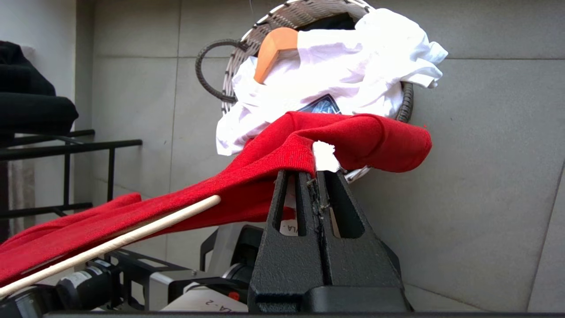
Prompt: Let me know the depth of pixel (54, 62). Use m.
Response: 1.363

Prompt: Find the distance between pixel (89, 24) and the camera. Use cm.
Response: 144.8

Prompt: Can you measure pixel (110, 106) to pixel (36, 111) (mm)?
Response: 1015

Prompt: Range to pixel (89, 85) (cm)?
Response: 150.7

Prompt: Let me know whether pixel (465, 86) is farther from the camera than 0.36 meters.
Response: Yes

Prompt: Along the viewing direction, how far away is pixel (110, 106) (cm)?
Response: 145.6

